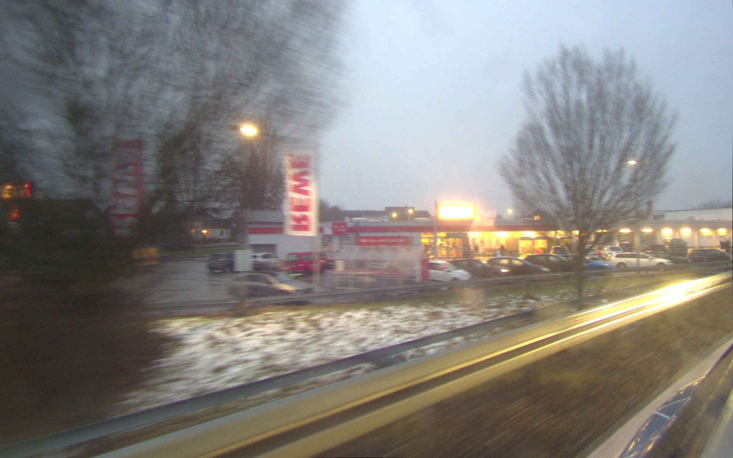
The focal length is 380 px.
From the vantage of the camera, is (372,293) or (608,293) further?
(608,293)

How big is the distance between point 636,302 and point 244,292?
18352mm

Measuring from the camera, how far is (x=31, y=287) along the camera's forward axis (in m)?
3.83

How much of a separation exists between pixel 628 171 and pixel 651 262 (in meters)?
25.1

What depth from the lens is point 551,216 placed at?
12.7 meters

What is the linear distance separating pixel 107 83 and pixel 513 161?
1203 centimetres

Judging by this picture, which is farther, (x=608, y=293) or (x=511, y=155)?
(x=608, y=293)

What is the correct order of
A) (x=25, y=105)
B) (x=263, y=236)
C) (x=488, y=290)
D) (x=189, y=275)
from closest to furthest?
(x=25, y=105), (x=488, y=290), (x=189, y=275), (x=263, y=236)

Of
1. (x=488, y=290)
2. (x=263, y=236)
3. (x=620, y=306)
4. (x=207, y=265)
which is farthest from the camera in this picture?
(x=263, y=236)

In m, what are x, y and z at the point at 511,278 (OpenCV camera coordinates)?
(8.76, 3.01, 22.14)

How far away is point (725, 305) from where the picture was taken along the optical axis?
7.52 meters

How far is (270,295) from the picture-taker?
16724 mm

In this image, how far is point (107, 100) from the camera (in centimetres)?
236

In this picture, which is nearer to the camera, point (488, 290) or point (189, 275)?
point (488, 290)

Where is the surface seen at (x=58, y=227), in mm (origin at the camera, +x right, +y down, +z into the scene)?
(-2774, 22, 3468)

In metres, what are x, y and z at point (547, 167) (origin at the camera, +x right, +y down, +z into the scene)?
(5.61, -1.66, 11.45)

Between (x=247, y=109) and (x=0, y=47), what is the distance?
4.40 ft

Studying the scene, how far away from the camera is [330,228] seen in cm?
4587

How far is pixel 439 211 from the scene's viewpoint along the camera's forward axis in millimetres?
47356

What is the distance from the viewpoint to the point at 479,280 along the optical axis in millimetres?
21163

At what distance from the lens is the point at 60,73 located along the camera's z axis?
2.45m

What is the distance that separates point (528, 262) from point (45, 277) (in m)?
25.5

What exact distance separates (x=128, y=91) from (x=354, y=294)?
1640cm
